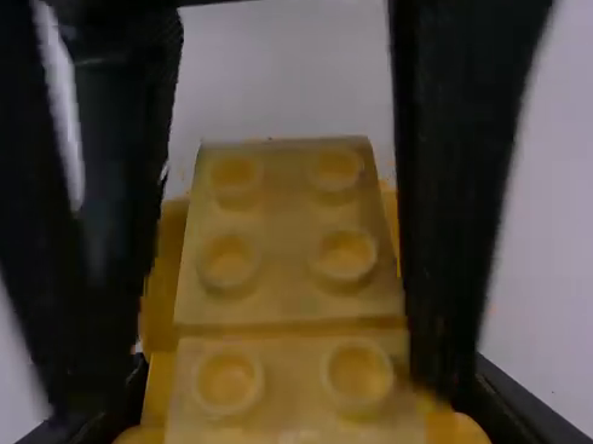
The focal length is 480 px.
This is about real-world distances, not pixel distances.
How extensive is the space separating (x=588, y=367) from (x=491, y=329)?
2.0 cm

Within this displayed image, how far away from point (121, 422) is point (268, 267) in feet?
0.121

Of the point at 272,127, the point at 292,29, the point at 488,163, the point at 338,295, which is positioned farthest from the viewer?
the point at 292,29

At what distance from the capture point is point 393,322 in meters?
0.064

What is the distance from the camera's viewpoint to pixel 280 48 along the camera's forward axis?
18.7 cm

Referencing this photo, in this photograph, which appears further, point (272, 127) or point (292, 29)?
point (292, 29)

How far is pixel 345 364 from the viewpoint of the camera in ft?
0.205

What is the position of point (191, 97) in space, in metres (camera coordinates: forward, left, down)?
(0.170, 0.038, -0.045)

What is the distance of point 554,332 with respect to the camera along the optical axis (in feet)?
0.348

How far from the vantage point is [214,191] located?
0.078 m

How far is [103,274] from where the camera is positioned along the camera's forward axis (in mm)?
63

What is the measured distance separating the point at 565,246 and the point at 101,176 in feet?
0.364

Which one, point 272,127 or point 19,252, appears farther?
point 272,127

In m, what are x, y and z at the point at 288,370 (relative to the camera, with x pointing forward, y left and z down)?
(0.061, 0.001, 0.019)

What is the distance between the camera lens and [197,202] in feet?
0.255

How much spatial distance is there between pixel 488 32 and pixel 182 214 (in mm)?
63

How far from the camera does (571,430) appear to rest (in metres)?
0.063

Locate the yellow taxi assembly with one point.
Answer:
(289,274)
